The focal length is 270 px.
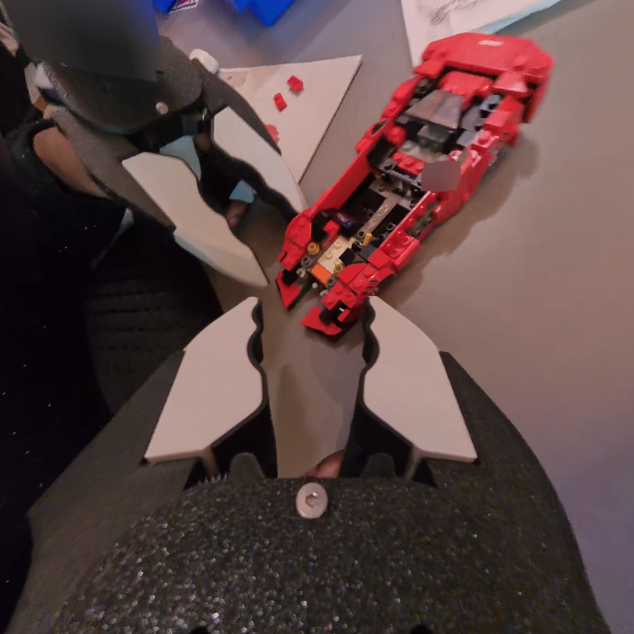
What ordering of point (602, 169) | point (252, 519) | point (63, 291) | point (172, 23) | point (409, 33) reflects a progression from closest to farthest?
point (252, 519) < point (602, 169) < point (409, 33) < point (63, 291) < point (172, 23)

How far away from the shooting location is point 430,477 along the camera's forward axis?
0.059 metres

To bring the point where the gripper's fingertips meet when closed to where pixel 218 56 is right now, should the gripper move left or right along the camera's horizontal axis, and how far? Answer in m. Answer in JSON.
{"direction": "left", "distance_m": 0.110}

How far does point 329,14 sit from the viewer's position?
9.30 inches

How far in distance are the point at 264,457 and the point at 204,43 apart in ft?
1.512

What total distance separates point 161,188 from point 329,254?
3.74 inches

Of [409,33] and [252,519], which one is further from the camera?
[409,33]

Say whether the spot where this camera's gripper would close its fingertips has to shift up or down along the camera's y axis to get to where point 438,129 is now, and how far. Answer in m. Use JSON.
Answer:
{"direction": "up", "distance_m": 0.086}

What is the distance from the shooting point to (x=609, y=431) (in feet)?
0.338

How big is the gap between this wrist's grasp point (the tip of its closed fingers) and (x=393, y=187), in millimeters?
81

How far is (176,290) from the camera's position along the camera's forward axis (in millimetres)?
210

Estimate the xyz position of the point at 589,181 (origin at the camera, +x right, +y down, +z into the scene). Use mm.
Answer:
(128, -64, 125)

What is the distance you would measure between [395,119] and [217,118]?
102 millimetres

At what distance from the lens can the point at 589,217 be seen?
12.2 centimetres

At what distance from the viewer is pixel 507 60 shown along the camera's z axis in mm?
124

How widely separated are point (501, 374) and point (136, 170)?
20.4 cm

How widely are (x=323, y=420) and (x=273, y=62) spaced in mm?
323

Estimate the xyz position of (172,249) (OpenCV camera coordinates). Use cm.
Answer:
(-12.4, -5.8, 22.9)

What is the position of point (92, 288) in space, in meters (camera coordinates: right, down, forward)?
(-0.223, -0.029, 0.264)

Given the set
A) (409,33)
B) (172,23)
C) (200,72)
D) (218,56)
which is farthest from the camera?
(172,23)

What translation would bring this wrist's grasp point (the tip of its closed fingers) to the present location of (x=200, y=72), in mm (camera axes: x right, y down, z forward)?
(-67, -135, 14)

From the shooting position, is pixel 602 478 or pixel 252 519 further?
pixel 602 478

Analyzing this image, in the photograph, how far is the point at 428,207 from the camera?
0.448ft

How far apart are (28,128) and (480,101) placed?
0.927ft

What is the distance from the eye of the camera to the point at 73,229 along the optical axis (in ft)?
0.772

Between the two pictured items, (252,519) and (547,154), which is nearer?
(252,519)

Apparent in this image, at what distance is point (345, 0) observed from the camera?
231mm
